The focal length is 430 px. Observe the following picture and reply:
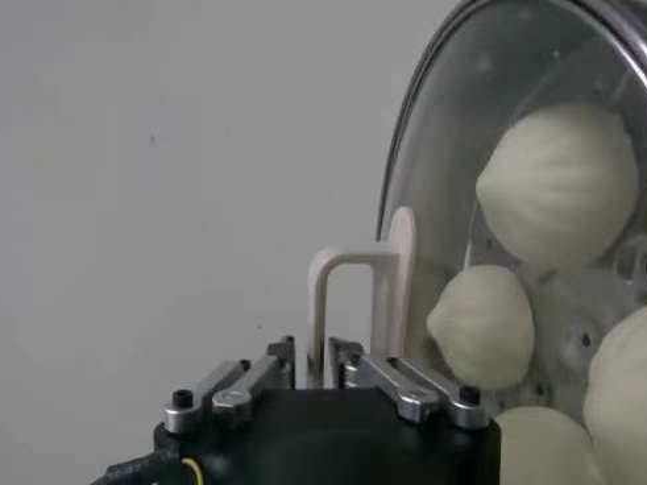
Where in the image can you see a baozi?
(481, 326)

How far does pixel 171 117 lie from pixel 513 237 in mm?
432

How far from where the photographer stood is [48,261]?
1.659 ft

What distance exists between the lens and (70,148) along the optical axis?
0.50 meters

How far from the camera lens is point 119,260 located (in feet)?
1.68

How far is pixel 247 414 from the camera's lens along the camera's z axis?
15.1 cm

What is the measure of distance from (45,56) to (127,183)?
18.4 centimetres

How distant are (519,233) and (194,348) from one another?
0.42m

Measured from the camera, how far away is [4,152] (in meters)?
0.50

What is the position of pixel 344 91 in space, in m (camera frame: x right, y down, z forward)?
(0.025, -0.185, 0.537)

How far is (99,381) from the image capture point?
0.52 metres

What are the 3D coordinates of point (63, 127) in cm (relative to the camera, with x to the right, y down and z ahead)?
(-31.7, -14.0, 50.3)

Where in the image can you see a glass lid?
[444,171]

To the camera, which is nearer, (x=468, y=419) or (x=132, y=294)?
(x=468, y=419)

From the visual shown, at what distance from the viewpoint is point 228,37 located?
522mm

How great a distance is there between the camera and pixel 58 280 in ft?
1.67

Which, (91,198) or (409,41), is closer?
(91,198)

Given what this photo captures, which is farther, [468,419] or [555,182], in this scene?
[555,182]

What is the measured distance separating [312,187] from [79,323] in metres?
0.33
